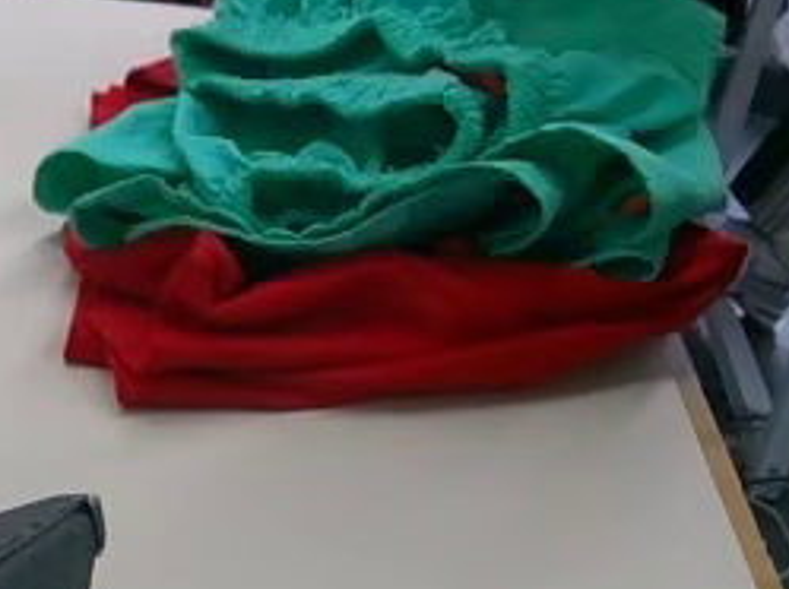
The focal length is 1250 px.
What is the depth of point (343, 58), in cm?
44.5
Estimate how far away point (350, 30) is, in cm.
44.0
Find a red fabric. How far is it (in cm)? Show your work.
Position in the image: (185, 330)
Opposite edges: (74, 320), (695, 317)
Size in pixels = √((695 − 74)² + (320 − 317)²) = 621 px
Actual size ≈ 18.7 cm
Depth = focal length × actual size / size in pixels = 1250 × 18.7 / 621 = 37.6 cm
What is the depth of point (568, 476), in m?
0.341
